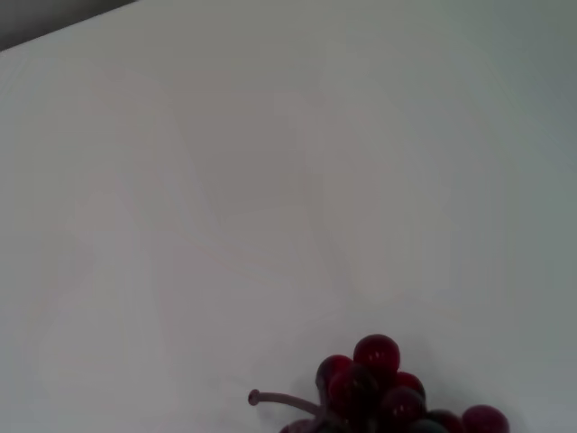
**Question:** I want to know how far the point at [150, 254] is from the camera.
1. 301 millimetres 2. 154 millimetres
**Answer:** 1

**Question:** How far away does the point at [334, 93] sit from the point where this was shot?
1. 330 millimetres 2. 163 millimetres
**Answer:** 1

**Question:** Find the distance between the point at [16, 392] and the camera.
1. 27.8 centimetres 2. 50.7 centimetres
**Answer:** 1

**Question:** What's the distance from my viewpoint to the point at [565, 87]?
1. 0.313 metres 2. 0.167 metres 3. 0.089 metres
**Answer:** 1

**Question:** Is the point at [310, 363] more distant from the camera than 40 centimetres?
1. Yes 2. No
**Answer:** 2

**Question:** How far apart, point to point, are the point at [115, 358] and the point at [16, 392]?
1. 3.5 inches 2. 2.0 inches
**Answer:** 2

